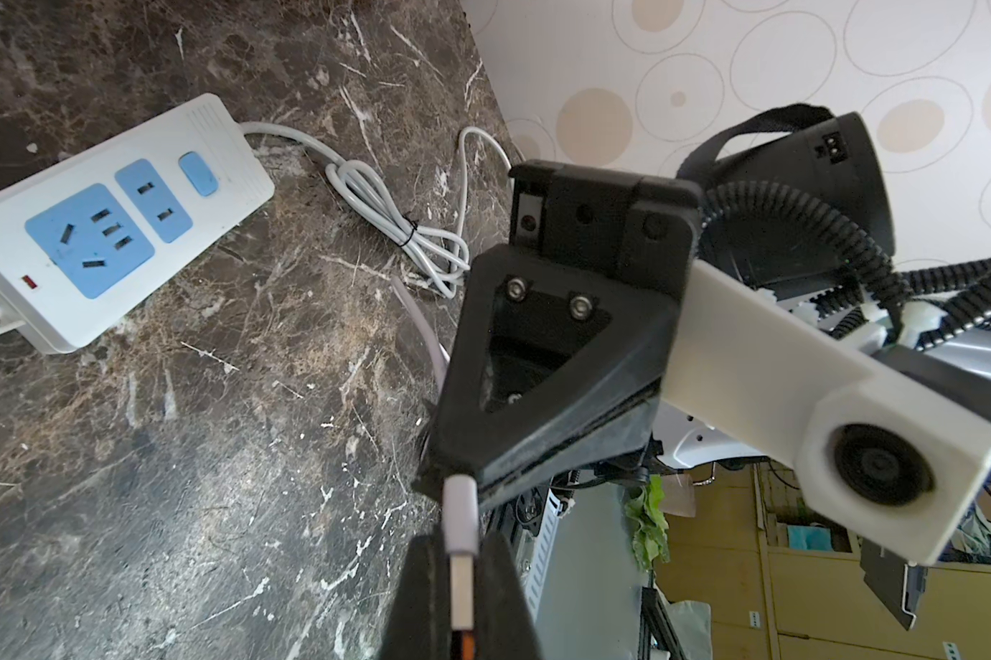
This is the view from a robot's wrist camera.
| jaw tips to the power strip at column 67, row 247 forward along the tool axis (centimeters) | 10.9 |
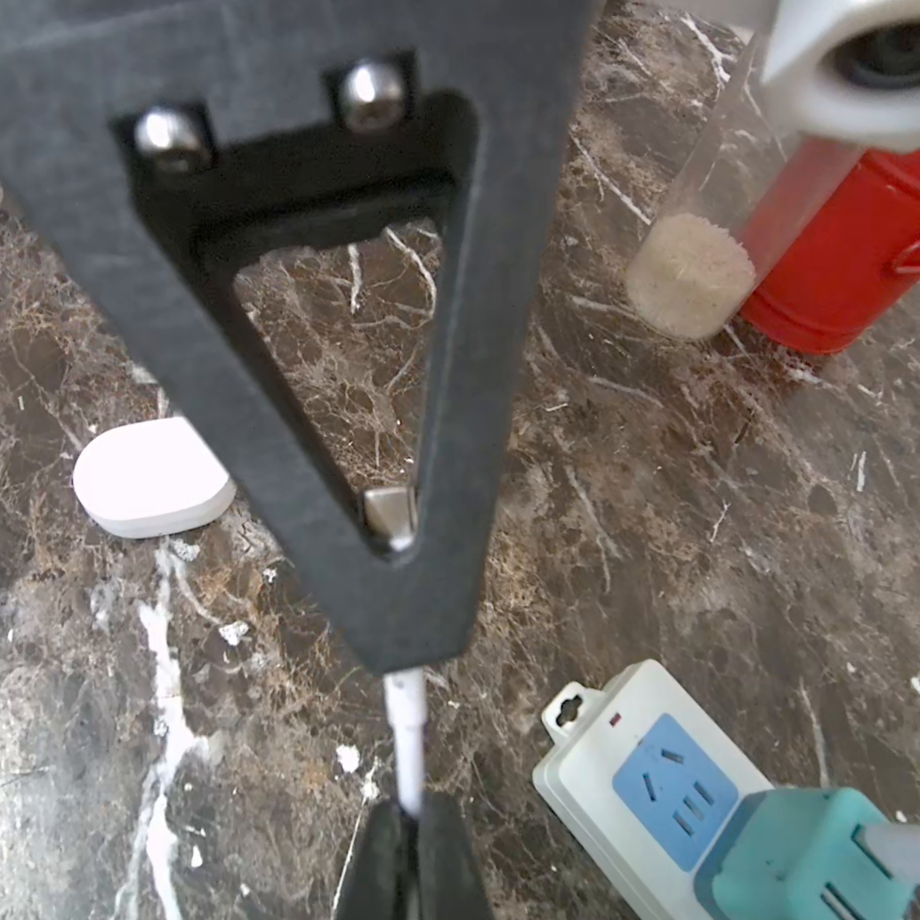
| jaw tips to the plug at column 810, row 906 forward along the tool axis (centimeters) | 3.0 |
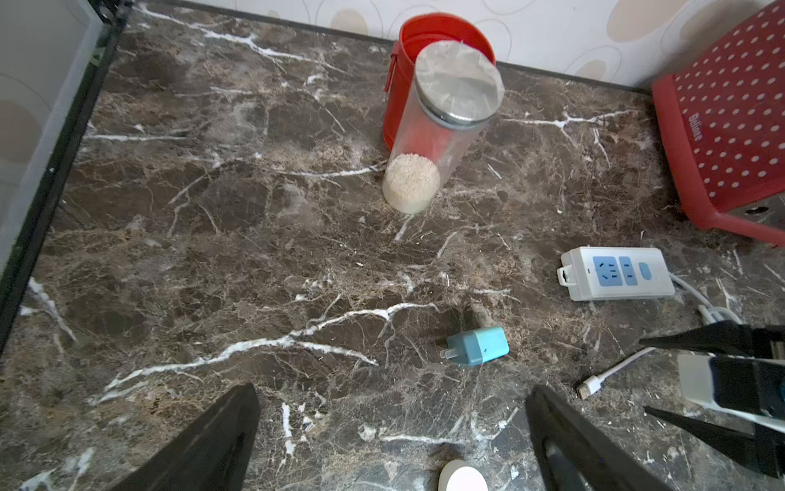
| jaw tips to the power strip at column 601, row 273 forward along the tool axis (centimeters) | 21.3 |
